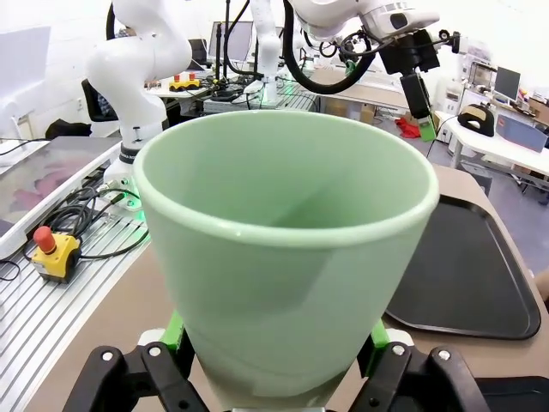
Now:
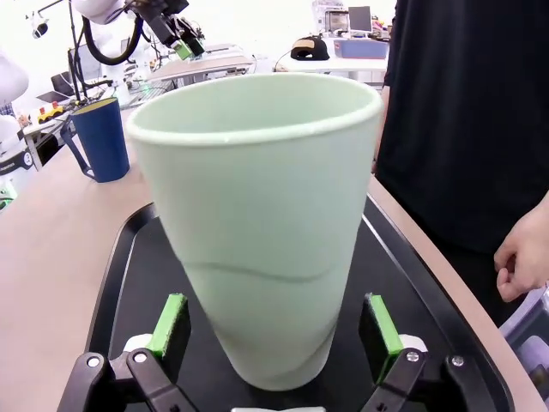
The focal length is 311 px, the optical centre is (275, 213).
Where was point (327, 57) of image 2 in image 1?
[491, 134]
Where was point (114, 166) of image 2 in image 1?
hidden
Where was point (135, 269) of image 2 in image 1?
out of view
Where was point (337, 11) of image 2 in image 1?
[484, 65]
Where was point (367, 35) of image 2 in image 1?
[509, 102]
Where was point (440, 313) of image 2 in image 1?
out of view
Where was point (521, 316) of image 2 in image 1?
out of view
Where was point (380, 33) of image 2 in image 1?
[521, 103]
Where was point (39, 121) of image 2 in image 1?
[171, 88]
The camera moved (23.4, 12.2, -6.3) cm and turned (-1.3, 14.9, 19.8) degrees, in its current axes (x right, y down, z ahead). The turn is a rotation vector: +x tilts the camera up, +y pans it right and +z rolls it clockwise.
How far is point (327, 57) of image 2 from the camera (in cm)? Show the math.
Same point in image 1: (491, 134)
Lens distortion: too large to triangulate
Depth: about 140.4 cm
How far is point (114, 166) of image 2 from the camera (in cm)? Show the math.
Same point in image 1: hidden, so can't triangulate
Depth: about 42.3 cm
